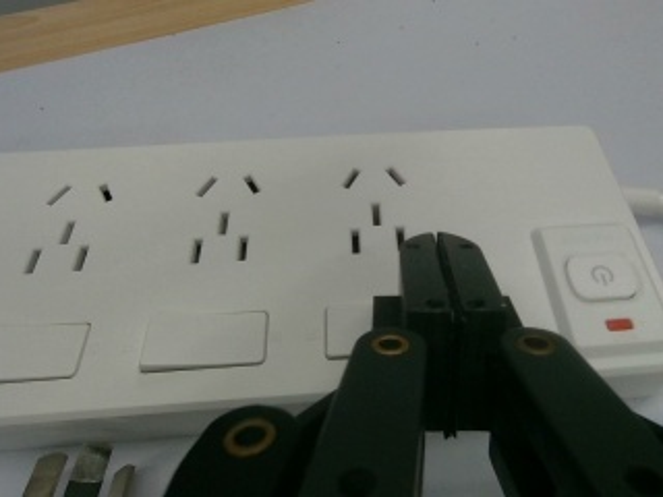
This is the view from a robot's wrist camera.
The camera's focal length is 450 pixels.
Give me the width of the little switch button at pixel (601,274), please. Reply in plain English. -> A grasp on the little switch button at pixel (601,274) requires a jaw opening of about 2 cm.
